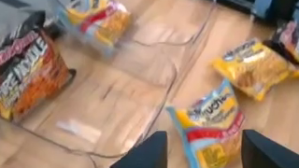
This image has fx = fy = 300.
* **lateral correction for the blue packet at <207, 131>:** Right.
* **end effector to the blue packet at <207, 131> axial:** 11.3in.
